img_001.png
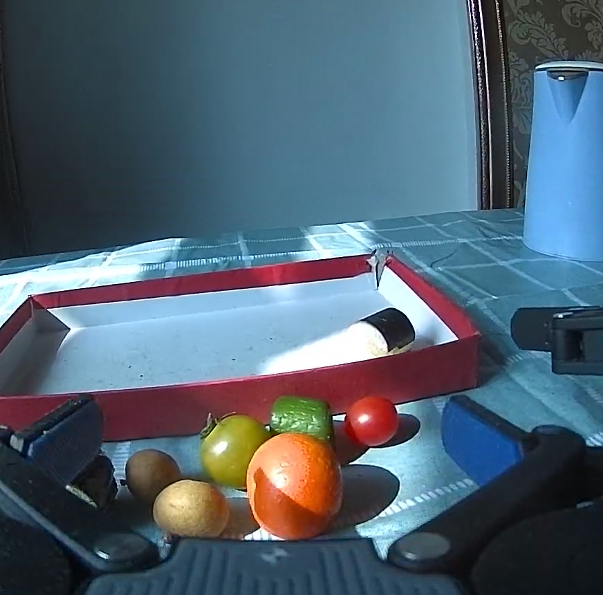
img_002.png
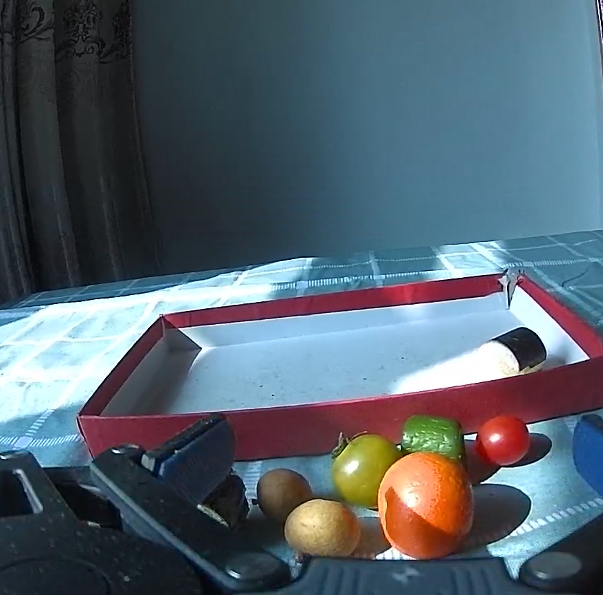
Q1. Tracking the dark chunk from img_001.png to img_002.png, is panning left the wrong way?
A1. yes

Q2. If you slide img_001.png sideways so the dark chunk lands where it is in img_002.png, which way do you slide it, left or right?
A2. right

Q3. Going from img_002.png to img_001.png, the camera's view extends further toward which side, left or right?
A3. right

